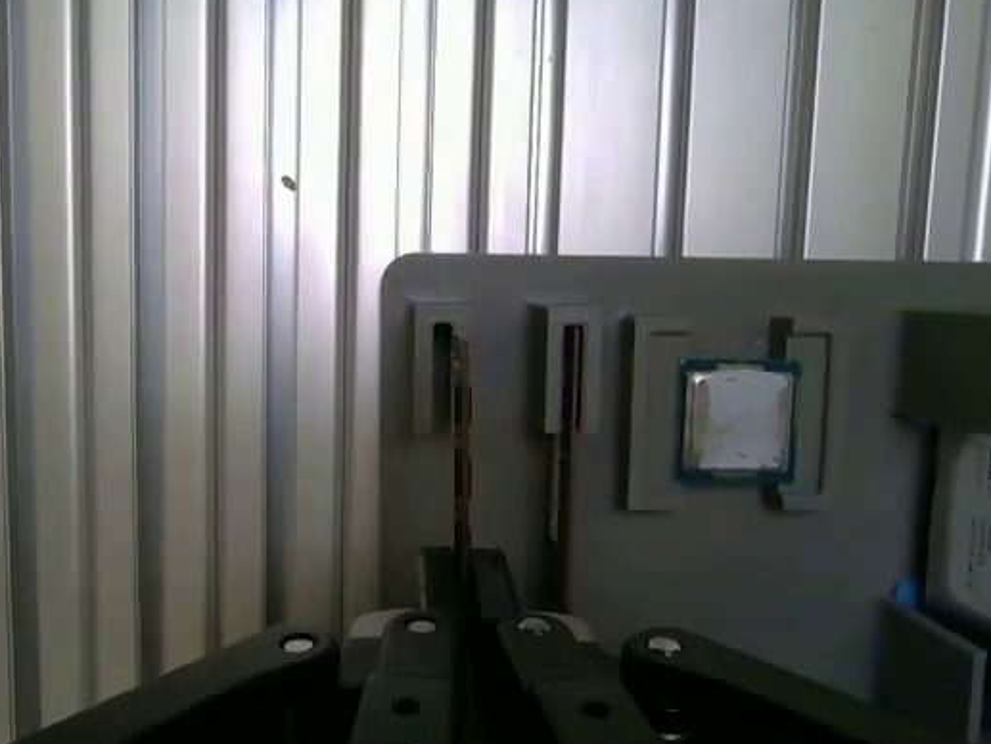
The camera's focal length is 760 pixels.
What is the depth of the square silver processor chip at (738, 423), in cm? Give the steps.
Physical size ≈ 3.2 cm
Edge pixels: (736, 474), (741, 365)
Size in the image = √((741 − 736)² + (474 − 365)²) = 109 px
Distance from the camera = focal length × physical size / size in the image = 760 × 3.2 / 109 = 22.3 cm
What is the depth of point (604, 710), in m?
0.087
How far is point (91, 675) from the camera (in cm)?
23.9
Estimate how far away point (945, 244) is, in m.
0.236
